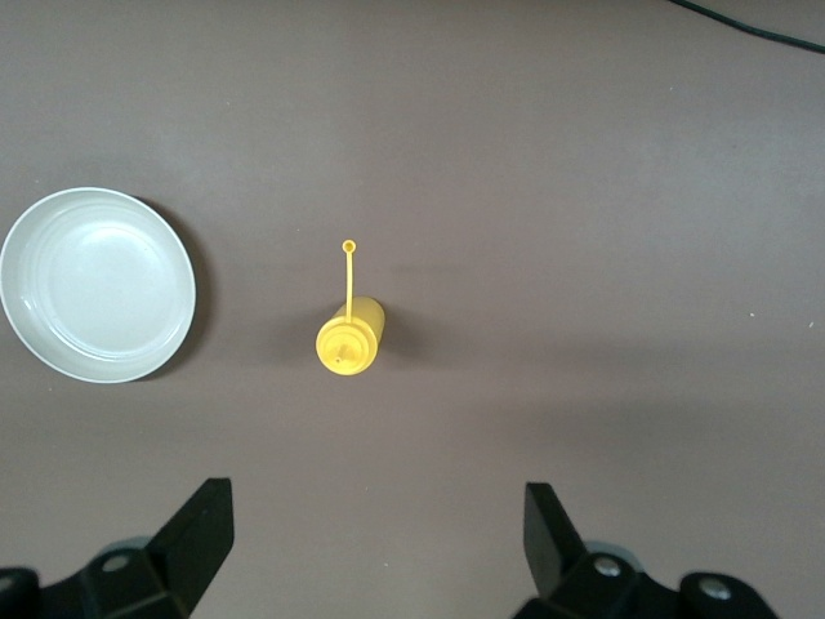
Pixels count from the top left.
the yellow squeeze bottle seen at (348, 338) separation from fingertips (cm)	22
